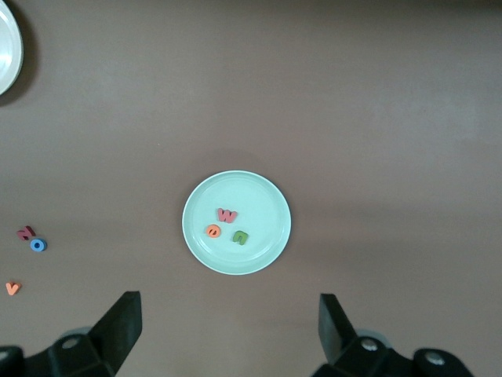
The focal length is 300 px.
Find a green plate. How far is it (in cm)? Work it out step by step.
Location: (236, 222)
Opposite edges: (181, 223), (291, 223)
Size in the image = 291 − 181 = 110 px
True size ≈ 20.2 cm
Distance from the camera = focal length × true size / size in the image = 300 × 20.2 / 110 = 55.1 cm
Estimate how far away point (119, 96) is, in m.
0.537
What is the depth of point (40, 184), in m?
0.563
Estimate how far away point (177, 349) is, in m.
0.627
